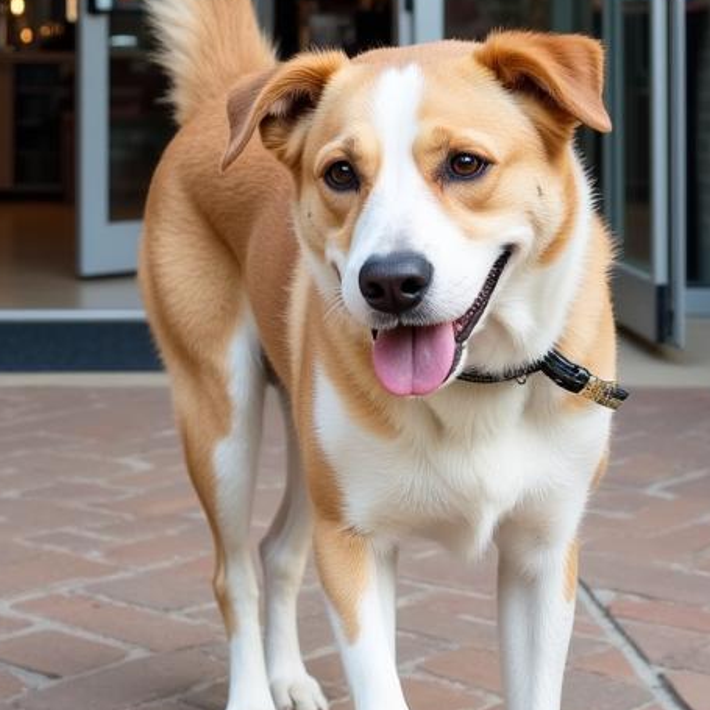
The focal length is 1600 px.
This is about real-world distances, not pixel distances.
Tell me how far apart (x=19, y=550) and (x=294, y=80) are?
164 cm

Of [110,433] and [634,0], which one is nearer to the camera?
[110,433]

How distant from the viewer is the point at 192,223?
2304mm

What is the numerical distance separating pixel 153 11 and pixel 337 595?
1134 millimetres

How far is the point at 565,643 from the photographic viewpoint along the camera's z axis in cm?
177

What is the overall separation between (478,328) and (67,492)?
2.09 meters

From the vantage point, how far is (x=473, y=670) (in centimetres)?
251

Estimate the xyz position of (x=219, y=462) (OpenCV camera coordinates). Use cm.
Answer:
(-18, 14, 219)

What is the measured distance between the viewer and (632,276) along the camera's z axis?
18.4ft

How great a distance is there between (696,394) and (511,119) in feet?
10.4

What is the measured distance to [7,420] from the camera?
4.30m

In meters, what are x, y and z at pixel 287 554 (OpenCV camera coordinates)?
(-0.10, 0.28, 2.33)

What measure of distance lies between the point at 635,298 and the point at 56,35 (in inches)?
340

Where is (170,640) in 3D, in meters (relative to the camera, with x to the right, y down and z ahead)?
(-0.30, 0.46, 2.64)

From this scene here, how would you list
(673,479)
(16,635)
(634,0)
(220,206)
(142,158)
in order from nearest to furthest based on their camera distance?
(220,206) < (16,635) < (673,479) < (634,0) < (142,158)

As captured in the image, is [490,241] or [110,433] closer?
[490,241]

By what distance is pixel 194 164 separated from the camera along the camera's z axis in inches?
90.2

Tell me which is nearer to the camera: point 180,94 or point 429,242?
point 429,242

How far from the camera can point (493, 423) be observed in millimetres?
1703

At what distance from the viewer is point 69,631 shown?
267cm

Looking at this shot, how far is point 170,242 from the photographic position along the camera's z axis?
7.59ft

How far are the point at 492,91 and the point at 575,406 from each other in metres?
0.35

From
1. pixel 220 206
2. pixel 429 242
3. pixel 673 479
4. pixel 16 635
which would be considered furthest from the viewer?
pixel 673 479
